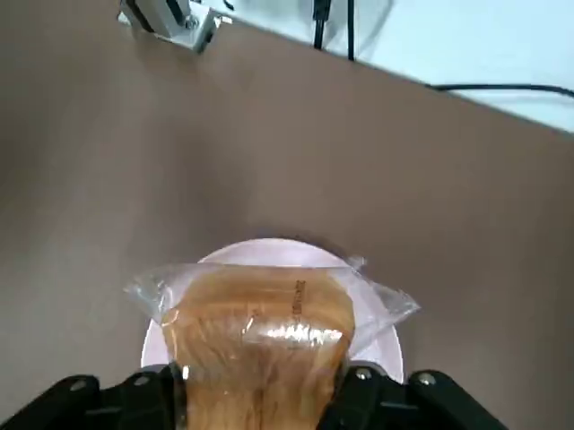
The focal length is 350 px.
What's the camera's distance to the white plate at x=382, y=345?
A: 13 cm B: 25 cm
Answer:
B
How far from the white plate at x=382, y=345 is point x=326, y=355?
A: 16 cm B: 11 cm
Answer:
A
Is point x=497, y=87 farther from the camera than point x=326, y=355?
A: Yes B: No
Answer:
A
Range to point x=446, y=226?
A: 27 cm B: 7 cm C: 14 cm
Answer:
A
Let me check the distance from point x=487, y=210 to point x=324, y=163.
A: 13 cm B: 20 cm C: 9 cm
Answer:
A
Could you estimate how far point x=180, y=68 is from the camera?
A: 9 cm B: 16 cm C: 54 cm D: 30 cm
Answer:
D
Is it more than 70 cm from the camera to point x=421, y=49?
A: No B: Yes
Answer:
A
